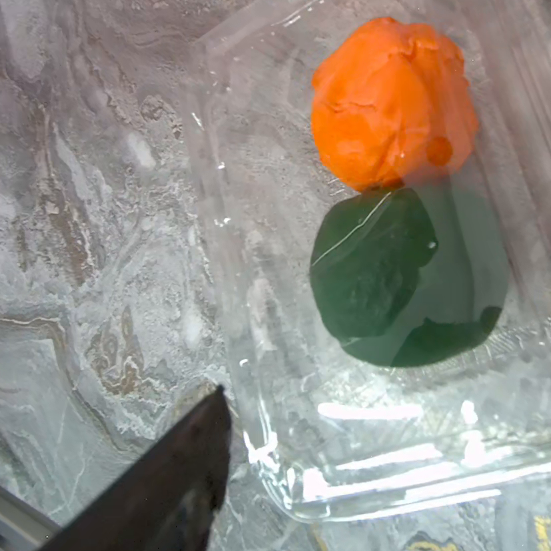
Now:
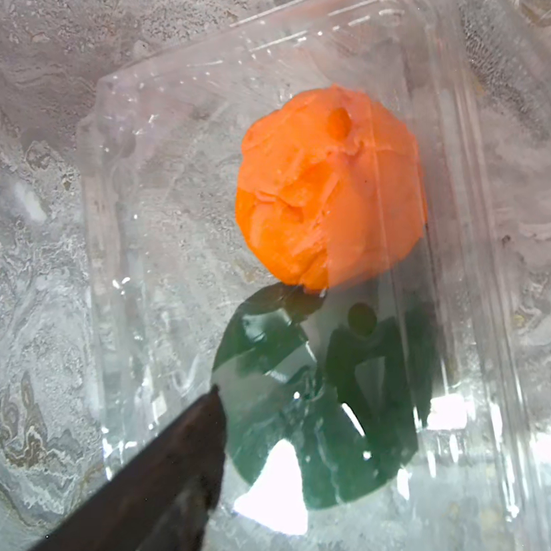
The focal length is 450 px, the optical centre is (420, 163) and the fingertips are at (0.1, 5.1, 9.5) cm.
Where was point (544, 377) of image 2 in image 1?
out of view
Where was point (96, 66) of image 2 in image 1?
[209, 26]
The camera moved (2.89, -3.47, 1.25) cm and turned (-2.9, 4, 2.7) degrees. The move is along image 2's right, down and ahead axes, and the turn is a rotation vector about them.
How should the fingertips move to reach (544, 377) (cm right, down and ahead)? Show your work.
In image 1: out of view, so can't triangulate
Depth ≈ 16.5 cm
Right of the camera ≈ 4.5 cm
Down from the camera ≈ 7.3 cm
Offset = (right, down, depth) - fingertips = (4.5, 7.3, 16.5) - (0.1, 5.1, 9.5) = (4.4, 2.2, 7.0) cm
Is that point where the fingertips would close? no
